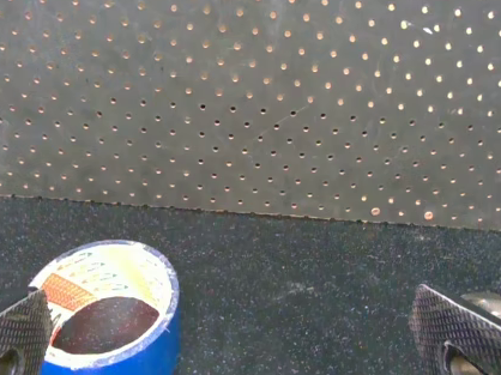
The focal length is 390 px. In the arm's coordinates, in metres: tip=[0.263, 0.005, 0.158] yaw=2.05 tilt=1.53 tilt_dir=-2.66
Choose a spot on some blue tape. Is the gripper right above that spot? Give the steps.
Blue tape: pixel (109, 312)
Spot straight below the gripper: below the picture
Offset right in the picture ≈ -0.078 m
Offset up in the picture ≈ 0.115 m
Picture right, in the arm's axes = (cos(yaw), sin(yaw)) = (cos(2.05), sin(2.05)) = (-0.461, 0.887)
Picture up, in the arm's axes = (-sin(yaw), cos(yaw)) = (-0.887, -0.461)
Move = offset right × picture right + offset up × picture up = -0.078 × (-0.461, 0.887) + 0.115 × (-0.887, -0.461) = (-0.066, -0.122) m
New position = tip + move = (0.263, 0.005) + (-0.066, -0.122) = (0.197, -0.117) m
Length of the move = √((-0.066)² + (-0.122)²) = 0.139 m
Lined up (within 0.02 m)? 0.139 ≥ 0.02, so no
